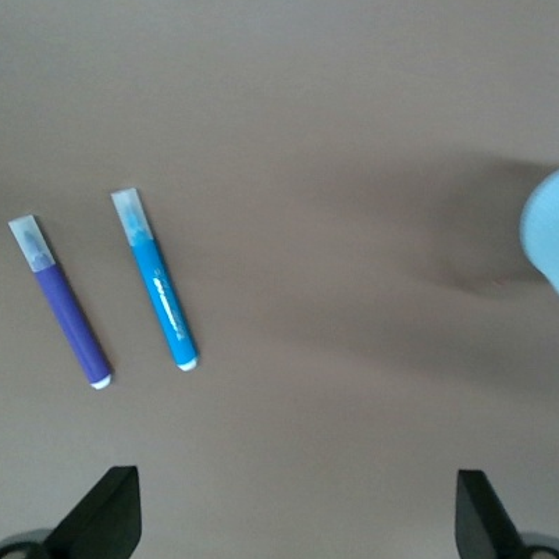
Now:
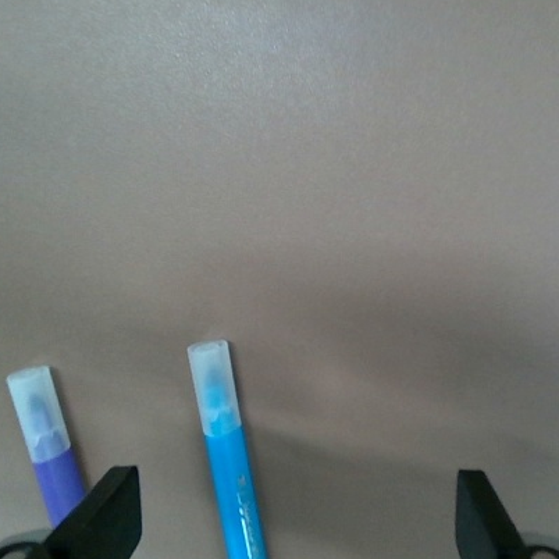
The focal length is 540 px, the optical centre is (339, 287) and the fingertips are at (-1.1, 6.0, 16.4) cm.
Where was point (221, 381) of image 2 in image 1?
[135, 212]
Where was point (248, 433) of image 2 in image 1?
[157, 243]
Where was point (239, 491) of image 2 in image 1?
[158, 278]
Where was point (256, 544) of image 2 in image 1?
[175, 312]
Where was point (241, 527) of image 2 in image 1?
[163, 302]
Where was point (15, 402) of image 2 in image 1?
[16, 236]
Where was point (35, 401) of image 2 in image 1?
[28, 235]
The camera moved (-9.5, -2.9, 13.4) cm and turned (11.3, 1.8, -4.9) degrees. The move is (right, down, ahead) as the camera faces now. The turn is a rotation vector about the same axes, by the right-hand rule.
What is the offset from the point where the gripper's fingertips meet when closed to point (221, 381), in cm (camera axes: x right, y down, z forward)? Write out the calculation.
In image 1: (135, 212)
Lens distortion: small
With the camera's turn undone = (135, 212) rotated by (-11.3, -1.8, 4.9) degrees = (120, 301)
Disparity in x = 120 - 221 = -101 px
Pixels from centre = 120 - 339 = -219 px
Depth = (focal length × move right - pixels from centre × move ahead) / disparity = (540 × (-9.5) - (-219) × 13.4) / (-101) = (-5130 - (-2934.6)) / (-101) = -2195.4 / (-101) = 21.7 cm
Right of the camera = (x - centre x) × depth / focal length = (221 - 339) × 21.7 / 540 = -4.7 cm
Down from the camera = (y - centre y) × depth / focal length = (381 - 287) × 21.7 / 540 = 3.8 cm
Offset = (right, down, depth) - fingertips = (-4.7, 3.8, 21.7) - (-1.1, 6.0, 16.4) = (-3.6, -2.2, 5.3) cm
Is that point where the fingertips would close? no
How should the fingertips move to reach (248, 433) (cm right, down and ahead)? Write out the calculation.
In image 1: (157, 243)
Lens distortion: small
With the camera's turn undone = (157, 243) rotated by (-11.3, -1.8, 4.9) degrees = (138, 333)
Disparity in x = 138 - 248 = -110 px
Pixels from centre = 138 - 339 = -201 px
Depth = (focal length × move right - pixels from centre × move ahead) / disparity = (540 × (-9.5) - (-201) × 13.4) / (-110) = (-5130 - (-2693.4)) / (-110) = -2436.6 / (-110) = 22.2 cm
Right of the camera = (x - centre x) × depth / focal length = (248 - 339) × 22.2 / 540 = -3.7 cm
Down from the camera = (y - centre y) × depth / focal length = (433 - 287) × 22.2 / 540 = 6.0 cm
Offset = (right, down, depth) - fingertips = (-3.7, 6.0, 22.2) - (-1.1, 6.0, 16.4) = (-2.6, 0.0, 5.8) cm
Is that point where the fingertips would close? no
